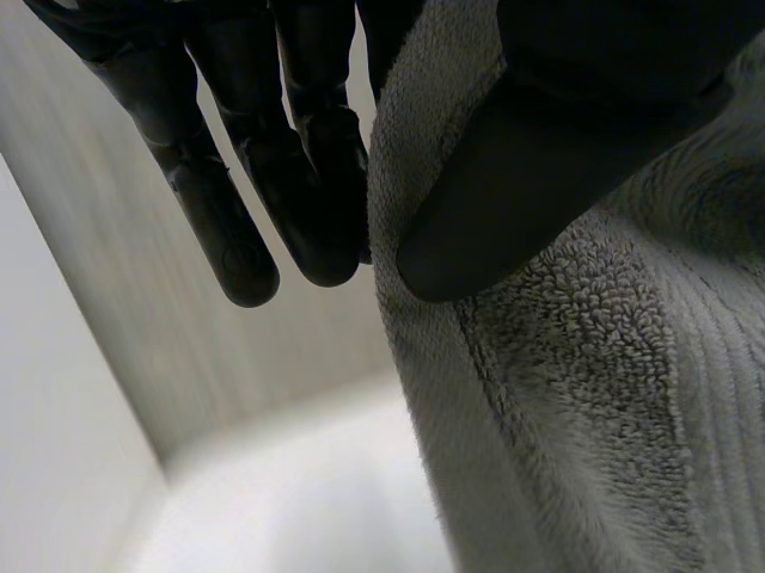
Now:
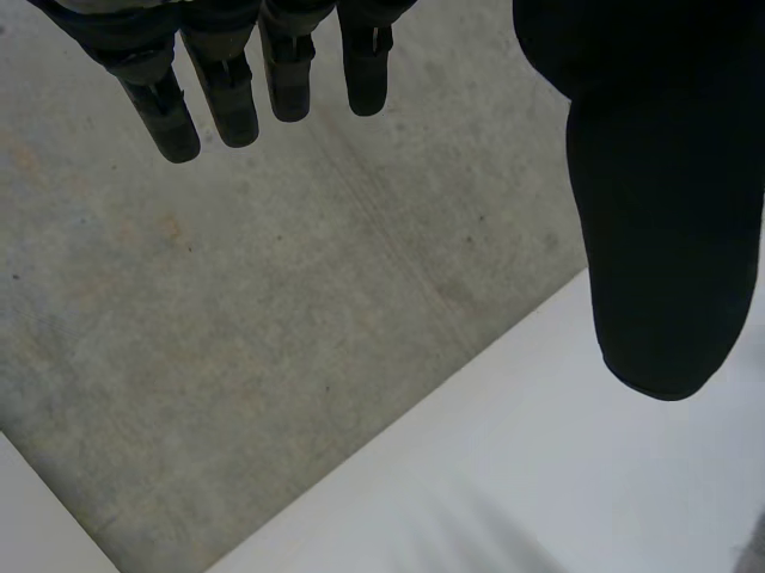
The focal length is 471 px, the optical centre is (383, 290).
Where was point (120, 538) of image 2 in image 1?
[142, 384]
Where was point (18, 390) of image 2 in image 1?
[67, 189]
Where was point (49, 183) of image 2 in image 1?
out of view
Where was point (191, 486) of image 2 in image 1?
[231, 356]
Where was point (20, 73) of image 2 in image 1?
out of view
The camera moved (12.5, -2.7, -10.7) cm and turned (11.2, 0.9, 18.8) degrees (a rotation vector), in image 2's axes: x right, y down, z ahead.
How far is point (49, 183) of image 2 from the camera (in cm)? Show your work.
Same point in image 1: out of view, so can't triangulate
Estimated depth ≈ 61.9 cm
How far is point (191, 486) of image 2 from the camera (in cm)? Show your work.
Same point in image 1: (231, 356)
Lens distortion: small
Without the rotation = (231, 356) rotated by (-11.2, -0.9, -18.8) degrees = (261, 504)
Parallax in x = 261 − 191 = 70 px
Pixels from centre = 261 − 383 = -122 px
Depth = (focal length × move right − pixels from centre × move ahead) / parallax = (471 × 12.5 − (-122) × (-10.7)) / 70 = (5887.5 − 1305.4) / 70 = 4582.1 / 70 = 65.5 cm
